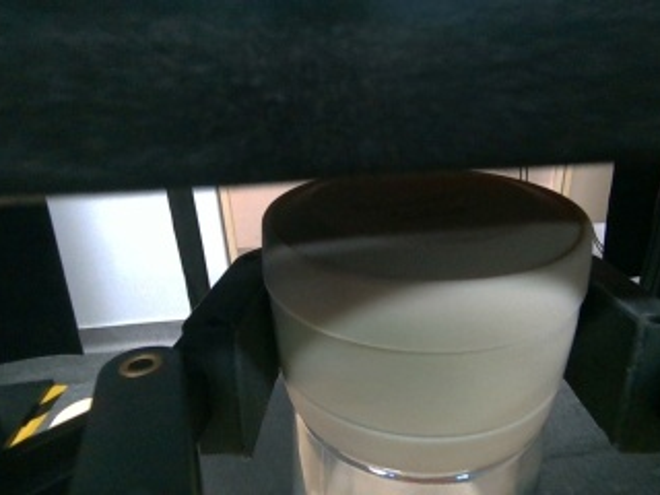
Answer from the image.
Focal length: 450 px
Q1. Tell me how far into the scene the wide white lid at (423, 341) sits, measured from the camera.
(A) 1.5in
(B) 2.3in
(C) 3.7in
A1. (B) 2.3in

Q2. For this image, is the surface at (609, 458) less than 20in away from the camera?
(A) No
(B) Yes
A2. (B) Yes

Q3. From the camera's point of view, is the surface at (324, 419) more than 7in away?
(A) Yes
(B) No
A3. (B) No

Q4. Which of the surface at (145, 298) and the surface at (13, 310) is at the front, depth-wise?
(A) the surface at (145, 298)
(B) the surface at (13, 310)
A4. (B) the surface at (13, 310)

Q5. Which object, the surface at (234, 275) or the surface at (54, 390), has more distance to the camera?
(A) the surface at (54, 390)
(B) the surface at (234, 275)
A5. (A) the surface at (54, 390)

